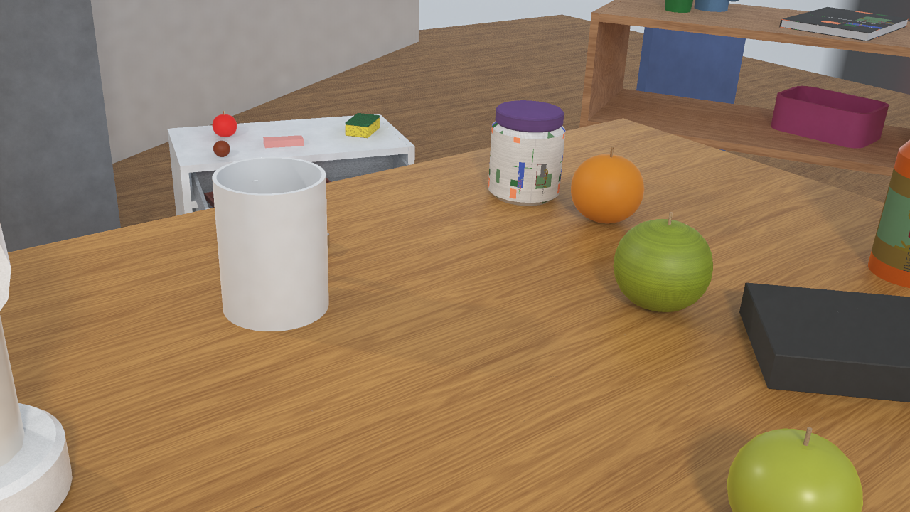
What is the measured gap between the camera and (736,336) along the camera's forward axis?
682mm

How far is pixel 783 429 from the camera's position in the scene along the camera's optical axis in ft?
1.55

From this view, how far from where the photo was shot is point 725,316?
0.71 m

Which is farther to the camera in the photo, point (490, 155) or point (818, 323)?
point (490, 155)

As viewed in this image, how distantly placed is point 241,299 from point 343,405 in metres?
0.13

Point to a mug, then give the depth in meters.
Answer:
(272, 242), 0.628 meters

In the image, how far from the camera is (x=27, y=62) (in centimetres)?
220.5

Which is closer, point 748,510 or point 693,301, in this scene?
point 748,510

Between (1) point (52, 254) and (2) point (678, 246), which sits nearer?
(2) point (678, 246)

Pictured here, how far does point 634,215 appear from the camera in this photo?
89.9cm

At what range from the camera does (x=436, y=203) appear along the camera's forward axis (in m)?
0.91

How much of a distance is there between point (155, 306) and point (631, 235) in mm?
381

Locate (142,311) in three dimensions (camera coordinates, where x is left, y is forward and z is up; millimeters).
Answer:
(243, 678, -43)

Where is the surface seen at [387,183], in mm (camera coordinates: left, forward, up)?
(74, 954, 79)

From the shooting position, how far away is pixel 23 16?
216.1cm

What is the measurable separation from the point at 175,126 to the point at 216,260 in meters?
3.11

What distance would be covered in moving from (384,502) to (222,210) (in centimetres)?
25.4

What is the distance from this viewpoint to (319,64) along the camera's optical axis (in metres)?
4.63
